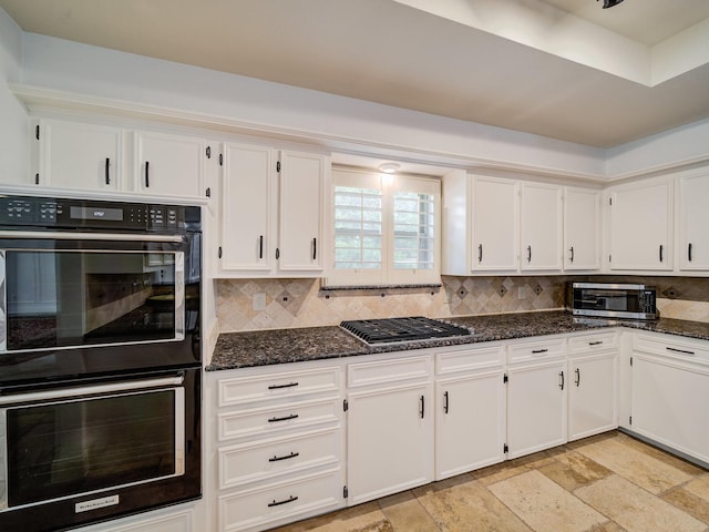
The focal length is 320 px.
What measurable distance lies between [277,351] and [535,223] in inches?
96.6

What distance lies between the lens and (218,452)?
1571 mm

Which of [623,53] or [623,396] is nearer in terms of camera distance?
[623,53]

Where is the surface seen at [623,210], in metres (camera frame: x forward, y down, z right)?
(2.99, -0.52, 2.51)

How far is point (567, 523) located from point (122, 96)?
11.3 ft

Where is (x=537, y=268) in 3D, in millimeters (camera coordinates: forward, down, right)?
(2844, 25, 1631)

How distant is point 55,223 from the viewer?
50.1 inches

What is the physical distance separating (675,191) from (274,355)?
3.38 metres

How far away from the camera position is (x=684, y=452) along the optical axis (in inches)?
90.4

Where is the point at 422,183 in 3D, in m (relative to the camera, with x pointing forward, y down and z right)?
(2.83, -0.73, 0.60)

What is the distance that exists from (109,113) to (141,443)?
5.45ft

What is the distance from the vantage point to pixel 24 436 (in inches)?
49.2

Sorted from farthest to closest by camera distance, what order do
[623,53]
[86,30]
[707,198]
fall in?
[707,198], [623,53], [86,30]

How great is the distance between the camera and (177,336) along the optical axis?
1.45 meters

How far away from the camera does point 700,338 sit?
2.20 metres

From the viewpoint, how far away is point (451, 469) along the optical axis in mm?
2080

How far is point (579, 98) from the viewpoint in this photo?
227 centimetres

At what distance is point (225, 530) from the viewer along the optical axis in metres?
1.60

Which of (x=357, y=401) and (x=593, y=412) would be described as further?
(x=593, y=412)

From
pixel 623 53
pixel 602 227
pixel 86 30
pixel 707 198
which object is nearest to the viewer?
pixel 86 30

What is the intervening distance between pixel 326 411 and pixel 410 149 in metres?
1.82

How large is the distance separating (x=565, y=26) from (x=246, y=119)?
6.41 feet

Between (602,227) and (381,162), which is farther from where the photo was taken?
(602,227)
